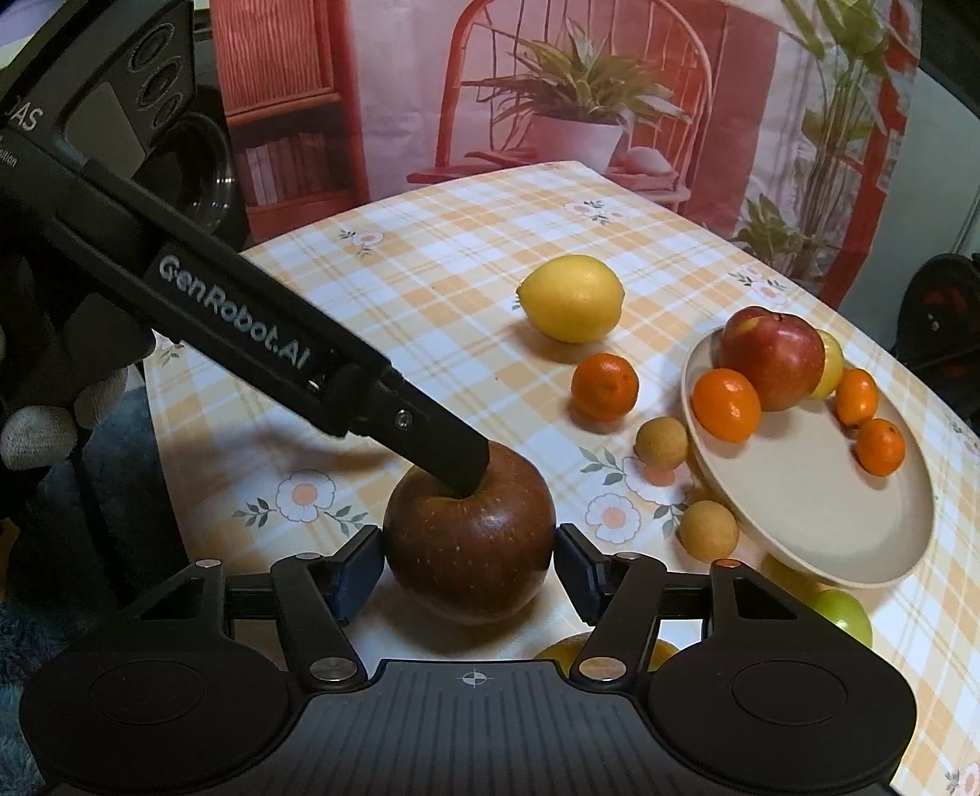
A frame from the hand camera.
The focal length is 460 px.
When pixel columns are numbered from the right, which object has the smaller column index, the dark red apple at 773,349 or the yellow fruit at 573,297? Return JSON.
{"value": "the dark red apple"}
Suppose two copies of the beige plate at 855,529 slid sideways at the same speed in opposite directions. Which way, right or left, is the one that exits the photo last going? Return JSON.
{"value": "left"}
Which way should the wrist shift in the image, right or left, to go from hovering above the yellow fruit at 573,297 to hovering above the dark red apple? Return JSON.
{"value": "right"}
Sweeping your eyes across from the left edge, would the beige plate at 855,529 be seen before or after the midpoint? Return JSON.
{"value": "after"}
